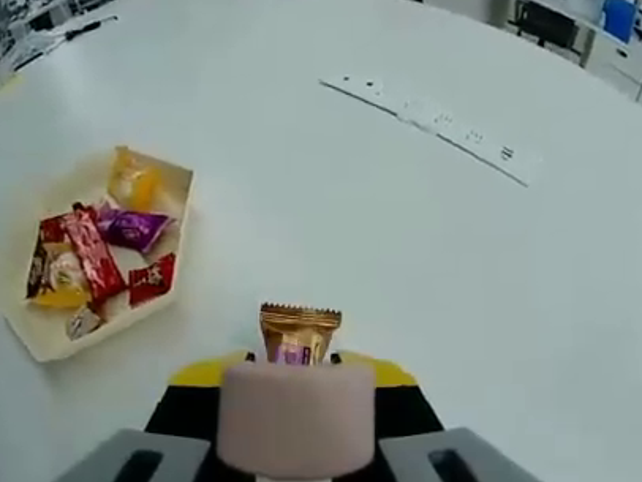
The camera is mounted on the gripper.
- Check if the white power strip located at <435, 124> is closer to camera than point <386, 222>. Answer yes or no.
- No
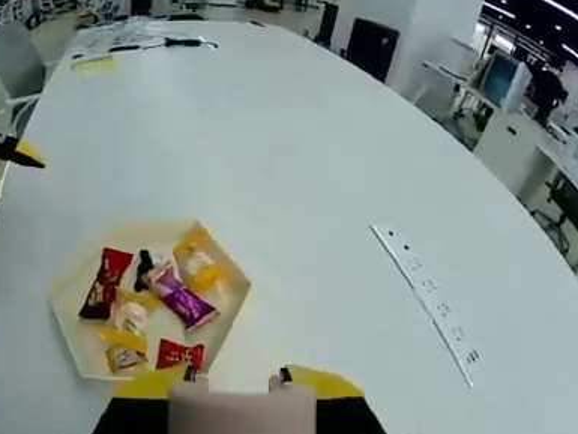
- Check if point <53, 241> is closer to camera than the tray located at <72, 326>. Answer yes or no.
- No
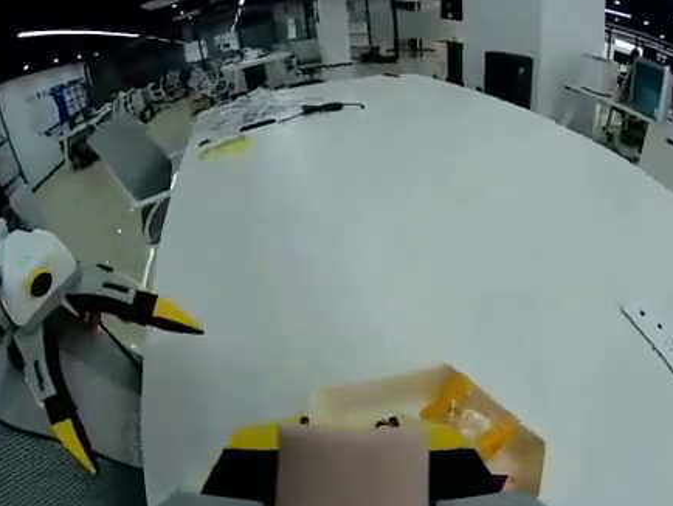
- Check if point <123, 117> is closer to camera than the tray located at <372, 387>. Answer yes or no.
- No
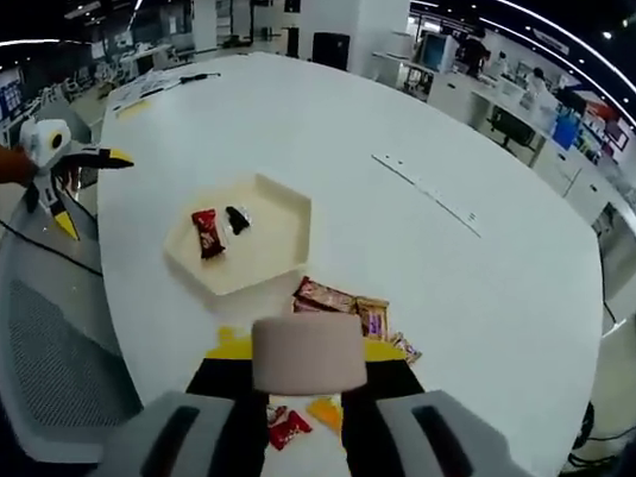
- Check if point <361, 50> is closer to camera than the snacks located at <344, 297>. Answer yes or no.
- No
